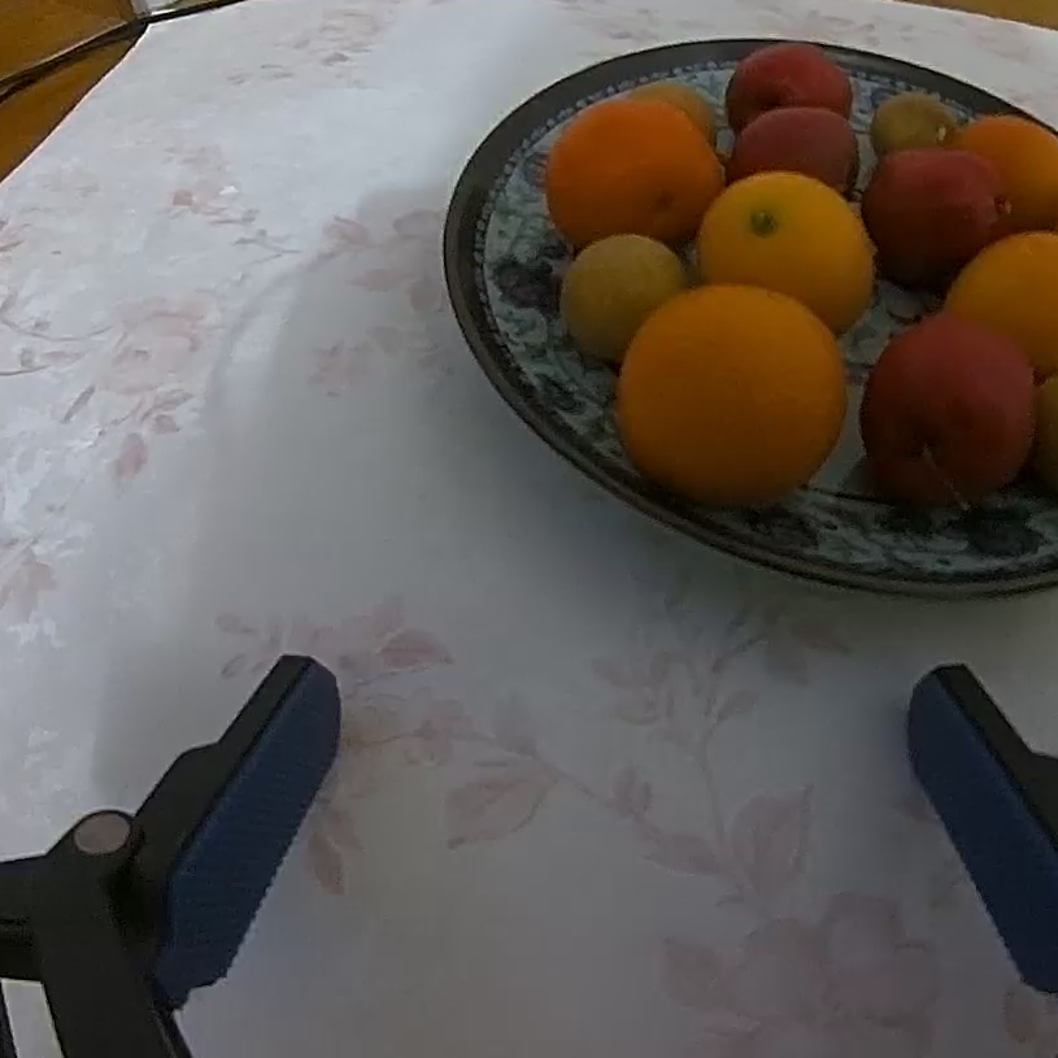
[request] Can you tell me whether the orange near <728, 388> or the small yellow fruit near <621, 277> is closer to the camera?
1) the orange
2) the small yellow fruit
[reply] 1) the orange
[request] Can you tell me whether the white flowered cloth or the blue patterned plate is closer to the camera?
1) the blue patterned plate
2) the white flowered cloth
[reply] 2) the white flowered cloth
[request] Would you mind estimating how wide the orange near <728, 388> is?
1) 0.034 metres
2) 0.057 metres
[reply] 1) 0.034 metres
